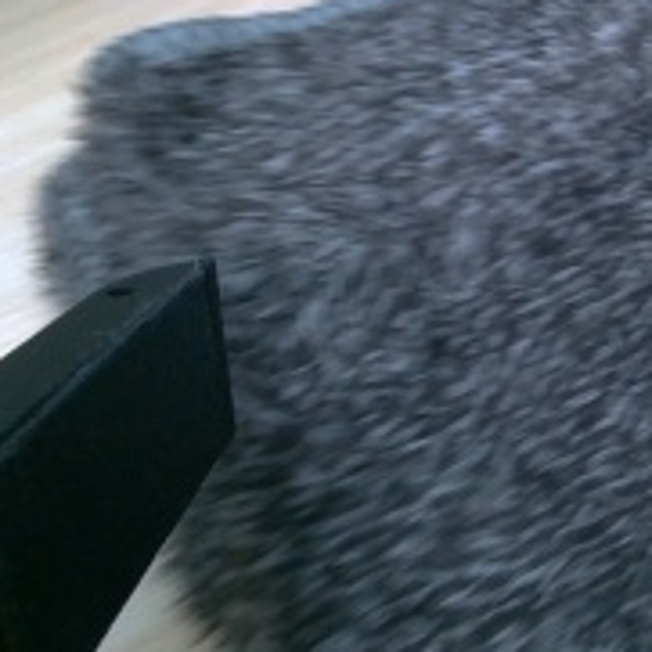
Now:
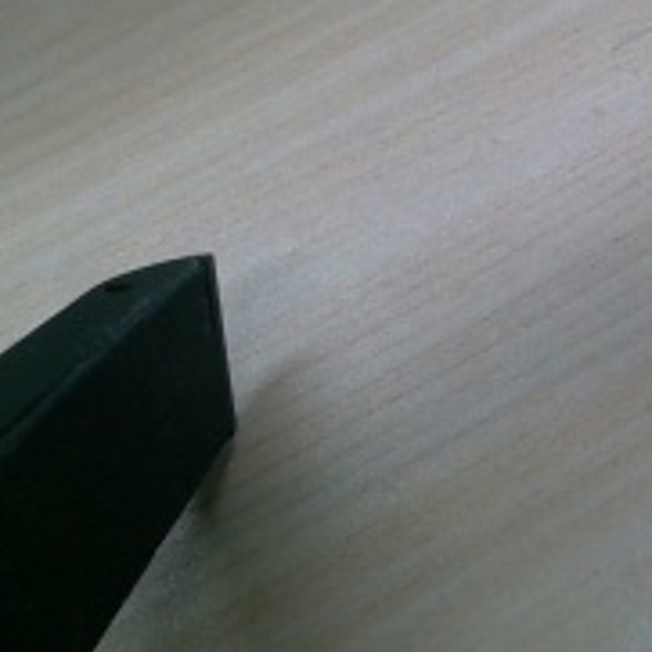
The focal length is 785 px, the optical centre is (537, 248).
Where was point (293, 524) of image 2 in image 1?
hidden
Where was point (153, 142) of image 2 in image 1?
out of view
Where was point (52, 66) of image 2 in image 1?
out of view
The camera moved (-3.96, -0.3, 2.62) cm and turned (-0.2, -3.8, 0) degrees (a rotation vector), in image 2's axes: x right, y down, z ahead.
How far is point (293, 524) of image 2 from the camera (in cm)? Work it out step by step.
Same point in image 1: hidden, so can't triangulate
Depth ≈ 9.5 cm
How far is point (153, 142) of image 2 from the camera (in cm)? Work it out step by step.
Same point in image 1: out of view, so can't triangulate
Depth ≈ 11.8 cm
